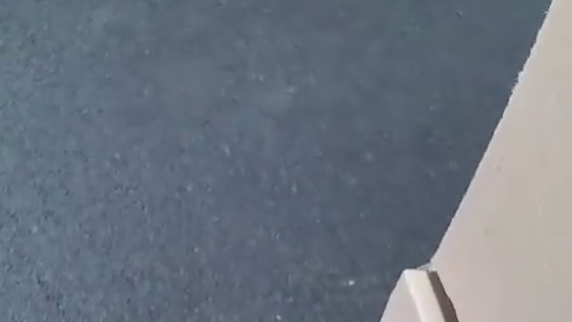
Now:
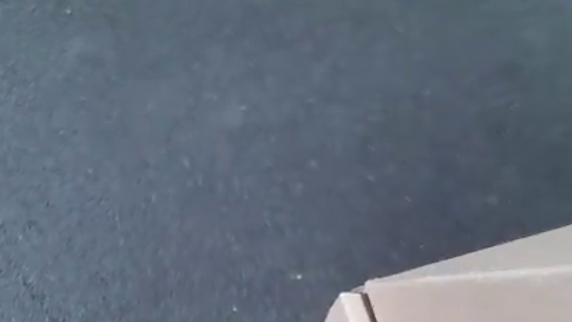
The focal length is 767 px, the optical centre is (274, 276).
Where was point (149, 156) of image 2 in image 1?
[184, 140]
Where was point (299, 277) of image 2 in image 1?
[351, 283]
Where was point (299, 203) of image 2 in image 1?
[352, 199]
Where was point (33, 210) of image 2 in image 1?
[51, 197]
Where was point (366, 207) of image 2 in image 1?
[426, 207]
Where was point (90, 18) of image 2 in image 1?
out of view
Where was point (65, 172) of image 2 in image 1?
[88, 155]
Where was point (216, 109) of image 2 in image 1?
[260, 90]
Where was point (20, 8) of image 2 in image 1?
out of view
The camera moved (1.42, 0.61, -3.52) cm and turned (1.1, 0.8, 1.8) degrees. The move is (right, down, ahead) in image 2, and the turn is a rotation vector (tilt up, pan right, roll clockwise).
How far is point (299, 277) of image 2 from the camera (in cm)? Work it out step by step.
Match in image 1: (351, 283)
Lens distortion: small
Corrected for the turn = (351, 283) rotated by (-1.1, -0.8, -1.8) degrees = (341, 295)
Shift in x = 341 - 299 = 42 px
Pixels from centre = 341 - 274 = 67 px
Depth = (focal length · move right - pixels from centre · move ahead) / shift = (767 · 1.42 - 67 · (-3.52)) / 42 = (1089.14 - (-235.84)) / 42 = 1324.98 / 42 = 31.5 cm
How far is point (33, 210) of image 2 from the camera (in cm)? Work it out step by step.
Match in image 1: (51, 197)
Lens distortion: too large to triangulate
Depth ≈ 31.1 cm
